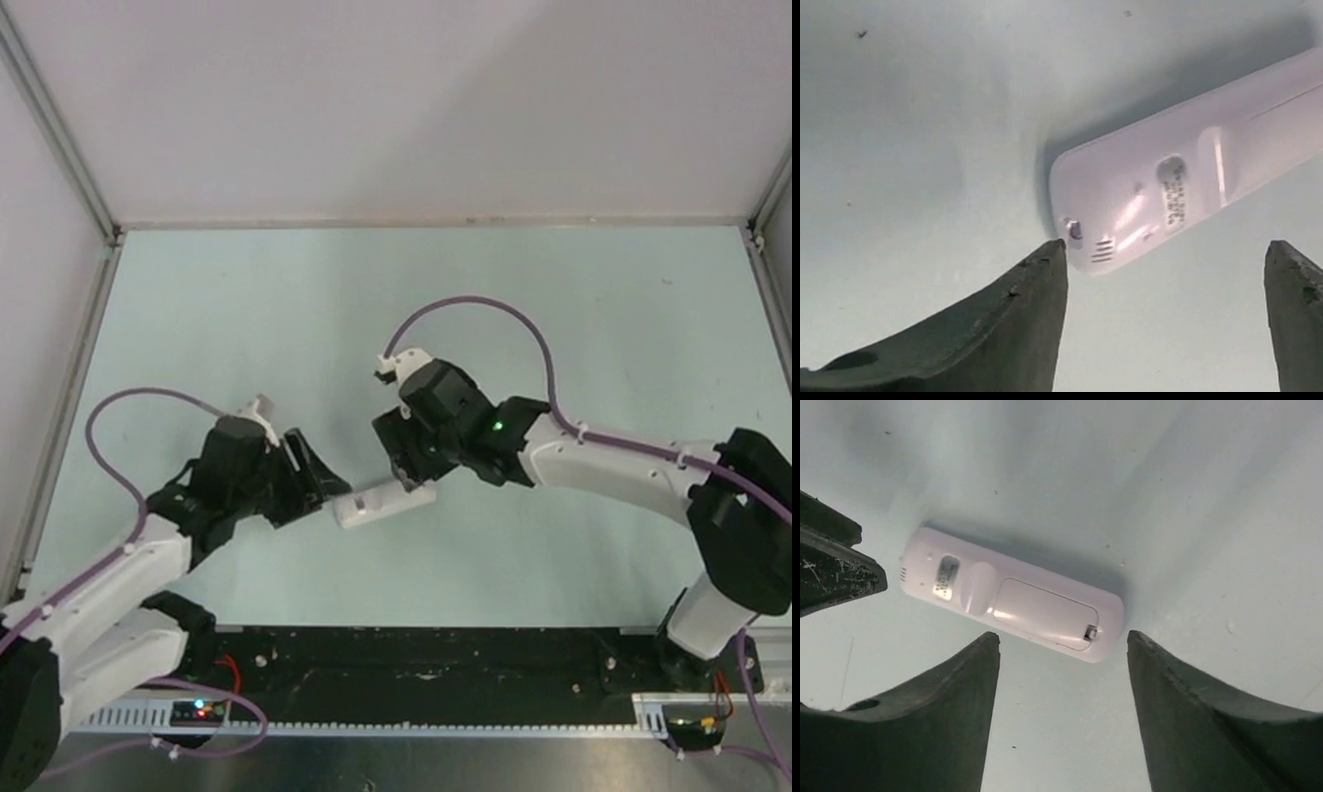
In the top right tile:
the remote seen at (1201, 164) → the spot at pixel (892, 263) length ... 100 millimeters
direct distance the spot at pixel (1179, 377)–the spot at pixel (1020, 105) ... 152 millimeters
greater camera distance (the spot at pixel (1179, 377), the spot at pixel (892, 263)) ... the spot at pixel (1179, 377)
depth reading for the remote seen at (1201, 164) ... 189 millimeters
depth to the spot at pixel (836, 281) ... 163 millimeters
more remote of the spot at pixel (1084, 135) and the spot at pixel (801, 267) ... the spot at pixel (1084, 135)
